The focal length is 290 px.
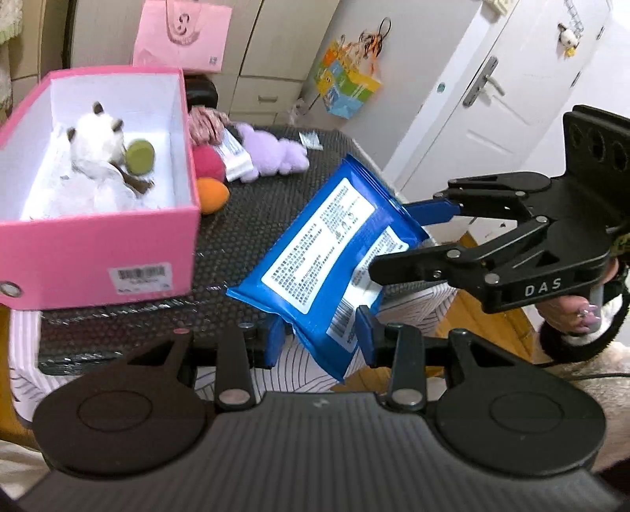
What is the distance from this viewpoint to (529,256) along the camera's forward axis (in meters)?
0.115

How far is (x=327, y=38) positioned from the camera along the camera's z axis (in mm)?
1091

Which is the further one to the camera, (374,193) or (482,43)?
(482,43)

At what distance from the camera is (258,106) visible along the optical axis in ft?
4.054

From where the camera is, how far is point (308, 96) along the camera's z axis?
126.9cm

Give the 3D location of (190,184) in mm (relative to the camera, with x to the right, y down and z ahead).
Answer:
(-89, -41, 188)

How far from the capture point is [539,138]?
1174 mm

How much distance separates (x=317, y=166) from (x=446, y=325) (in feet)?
3.804

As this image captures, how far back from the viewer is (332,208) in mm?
181

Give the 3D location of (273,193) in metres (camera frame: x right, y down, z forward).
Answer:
(-0.060, -0.066, 0.382)

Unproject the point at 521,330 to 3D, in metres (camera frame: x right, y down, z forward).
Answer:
(1.207, 0.516, 1.392)

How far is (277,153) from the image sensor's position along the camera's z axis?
0.398 metres

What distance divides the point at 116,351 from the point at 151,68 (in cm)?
34.1

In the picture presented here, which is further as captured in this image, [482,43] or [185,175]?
[482,43]

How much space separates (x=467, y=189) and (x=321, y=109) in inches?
45.11

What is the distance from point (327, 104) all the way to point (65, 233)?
1.001 meters

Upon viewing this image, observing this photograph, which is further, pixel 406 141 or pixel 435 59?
pixel 406 141

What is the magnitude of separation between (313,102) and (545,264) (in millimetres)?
1322

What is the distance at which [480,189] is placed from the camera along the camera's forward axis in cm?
19.9

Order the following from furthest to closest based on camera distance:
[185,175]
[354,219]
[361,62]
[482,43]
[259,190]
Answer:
[361,62]
[482,43]
[259,190]
[185,175]
[354,219]

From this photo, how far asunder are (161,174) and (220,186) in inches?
3.47

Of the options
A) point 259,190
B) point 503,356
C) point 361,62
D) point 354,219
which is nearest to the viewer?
point 503,356

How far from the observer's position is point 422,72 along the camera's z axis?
2.538 feet
